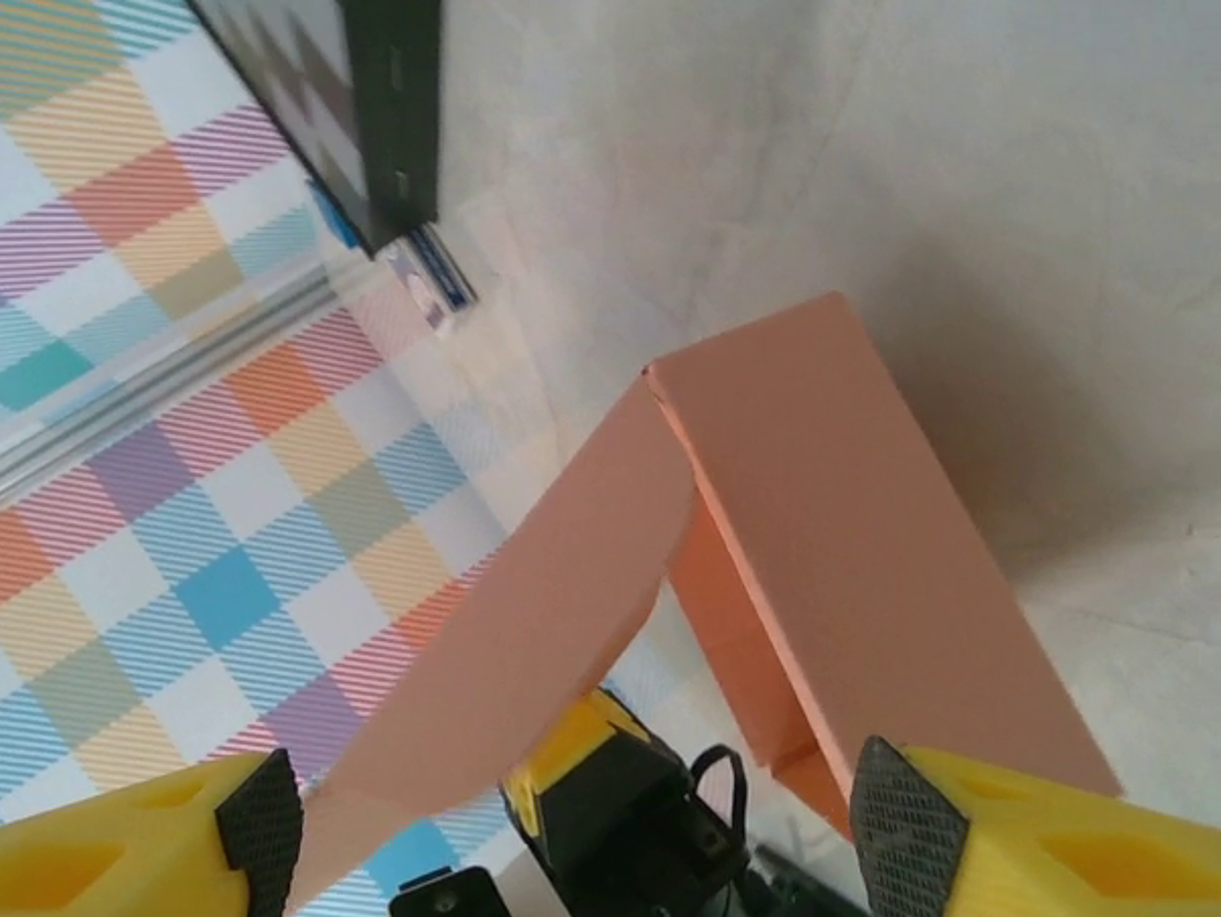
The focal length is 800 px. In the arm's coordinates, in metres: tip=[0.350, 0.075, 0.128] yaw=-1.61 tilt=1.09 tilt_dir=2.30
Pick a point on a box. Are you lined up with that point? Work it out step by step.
Box: pixel (836, 528)
Spot straight below the gripper: (1197, 301)
Error right in the picture ~ -0.011 m
Error up in the picture ~ -0.036 m
Picture right, in the arm's axes = (cos(yaw), sin(yaw)) = (cos(-1.61), sin(-1.61)) = (-0.039, -0.999)
Picture up, in the arm's axes = (-sin(yaw), cos(yaw)) = (0.999, -0.039)
Move = error right * picture right + error up * picture up = -0.011 * (-0.039, -0.999) + (-0.036) * (0.999, -0.039) = (-0.036, 0.012) m
Goal = tip + move = (0.350, 0.075) + (-0.036, 0.012) = (0.314, 0.087) m
Length of the move = sqrt((-0.036)**2 + 0.012**2) = 0.038 m
Lined up (within 0.02 m)? 0.038 >= 0.02, so no
